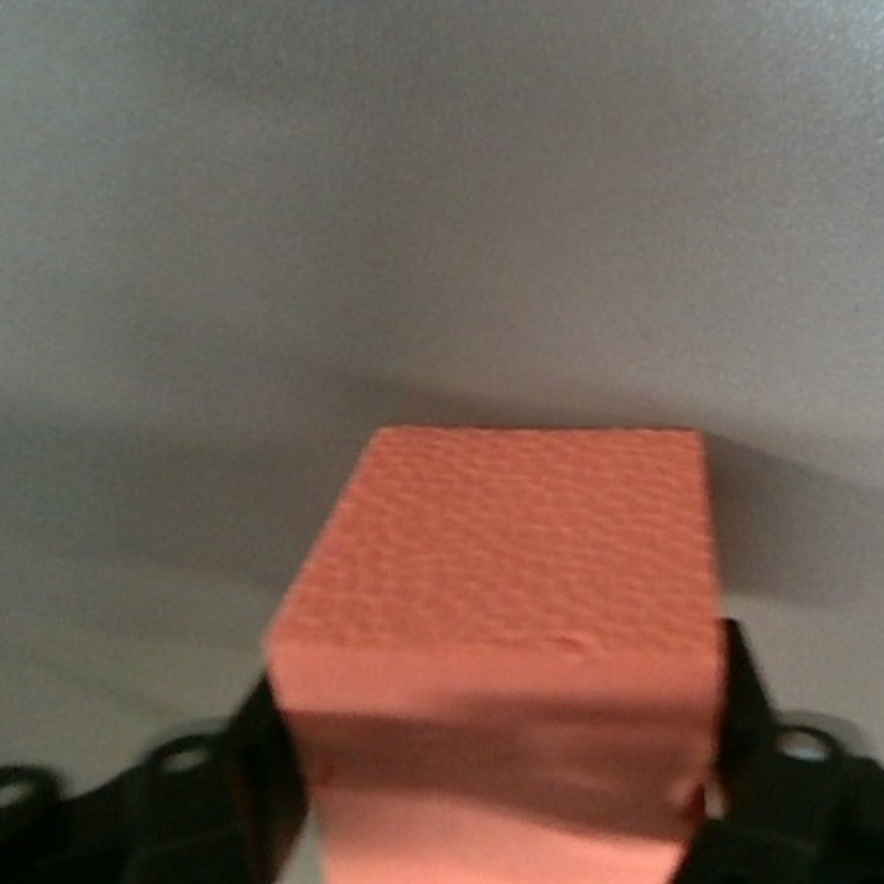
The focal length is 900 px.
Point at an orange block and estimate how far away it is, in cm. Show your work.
Position in the image: (492, 642)
Opposite edges: (268, 655), (721, 655)
Size in the image = 721 - 268 = 453 px
Real size ≈ 5.8 cm
Depth = focal length * real size / size in the image = 900 * 5.8 / 453 = 11.5 cm
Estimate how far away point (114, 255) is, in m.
0.154
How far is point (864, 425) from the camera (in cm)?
15.5
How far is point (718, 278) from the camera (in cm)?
14.7
